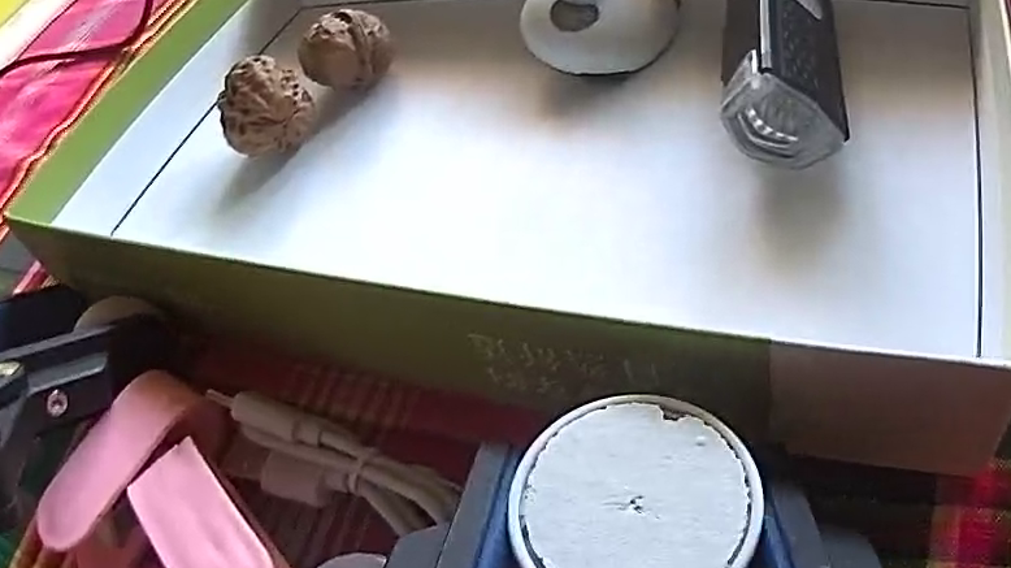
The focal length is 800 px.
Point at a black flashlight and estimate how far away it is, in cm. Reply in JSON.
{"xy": [782, 55], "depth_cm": 16.2}
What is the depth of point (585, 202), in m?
0.18
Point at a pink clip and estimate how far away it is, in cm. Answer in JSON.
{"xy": [174, 510], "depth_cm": 12.1}
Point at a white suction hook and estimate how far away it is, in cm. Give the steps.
Position in the image: (601, 13)
Edge pixels: (519, 14), (678, 14)
Size in pixels = 678 - 519 = 159 px
Real size ≈ 4.3 cm
Distance = focal length · real size / size in pixels = 800 · 4.3 / 159 = 21.6 cm
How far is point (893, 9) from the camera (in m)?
0.21
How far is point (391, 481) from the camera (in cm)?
13.5
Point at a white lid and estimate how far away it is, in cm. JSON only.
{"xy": [636, 516], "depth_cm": 10.0}
